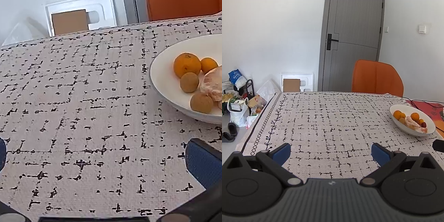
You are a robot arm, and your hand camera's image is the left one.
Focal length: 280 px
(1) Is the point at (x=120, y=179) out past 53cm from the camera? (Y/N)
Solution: N
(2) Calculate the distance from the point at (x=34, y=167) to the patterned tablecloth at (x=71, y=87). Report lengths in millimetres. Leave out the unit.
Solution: 162
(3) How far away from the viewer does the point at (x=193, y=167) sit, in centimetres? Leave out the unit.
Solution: 11.9
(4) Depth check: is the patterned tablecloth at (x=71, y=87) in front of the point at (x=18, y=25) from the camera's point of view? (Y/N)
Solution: Y
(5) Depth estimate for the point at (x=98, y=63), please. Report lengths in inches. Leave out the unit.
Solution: 19.2
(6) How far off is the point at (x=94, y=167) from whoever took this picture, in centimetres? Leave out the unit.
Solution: 29.9
